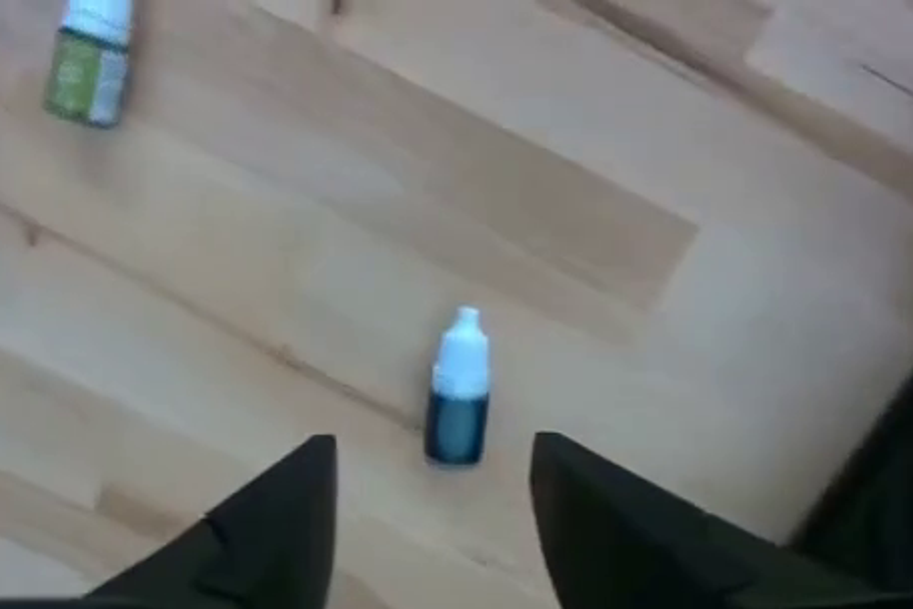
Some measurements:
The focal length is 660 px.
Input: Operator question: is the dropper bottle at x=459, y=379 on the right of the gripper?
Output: yes
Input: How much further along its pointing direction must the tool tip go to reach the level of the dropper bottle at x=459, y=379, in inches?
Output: 3.4 in
